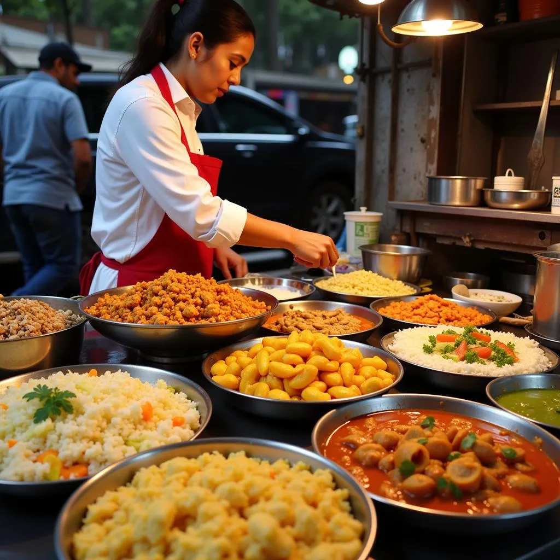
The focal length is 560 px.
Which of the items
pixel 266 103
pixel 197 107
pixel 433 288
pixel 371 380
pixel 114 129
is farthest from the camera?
pixel 266 103

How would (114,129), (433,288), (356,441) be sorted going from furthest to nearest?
(433,288) → (114,129) → (356,441)

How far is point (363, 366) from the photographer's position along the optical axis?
64.0 inches

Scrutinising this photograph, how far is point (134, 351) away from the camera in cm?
204

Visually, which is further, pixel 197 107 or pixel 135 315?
pixel 197 107

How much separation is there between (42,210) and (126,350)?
123 inches

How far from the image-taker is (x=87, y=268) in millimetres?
2625

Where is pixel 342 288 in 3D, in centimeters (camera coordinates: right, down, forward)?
(31, 4, 280)

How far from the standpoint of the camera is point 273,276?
3049 millimetres

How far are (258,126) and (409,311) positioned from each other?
5.41 m

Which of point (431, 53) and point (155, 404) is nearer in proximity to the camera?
point (155, 404)

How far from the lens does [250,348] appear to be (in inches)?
71.6

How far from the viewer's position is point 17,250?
5.77 m

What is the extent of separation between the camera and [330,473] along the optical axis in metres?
1.06

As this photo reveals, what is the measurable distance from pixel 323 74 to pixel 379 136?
15.9 m

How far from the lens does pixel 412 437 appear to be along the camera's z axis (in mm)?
1242

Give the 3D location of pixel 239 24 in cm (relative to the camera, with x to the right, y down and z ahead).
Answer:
(-16, -100, 219)

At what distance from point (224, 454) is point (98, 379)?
0.50 m

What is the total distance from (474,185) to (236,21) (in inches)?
66.1

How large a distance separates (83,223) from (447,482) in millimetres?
5697

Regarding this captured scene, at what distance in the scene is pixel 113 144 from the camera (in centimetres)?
218

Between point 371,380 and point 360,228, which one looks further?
point 360,228

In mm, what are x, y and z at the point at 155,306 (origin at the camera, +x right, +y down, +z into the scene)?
(-402, 86, 1798)
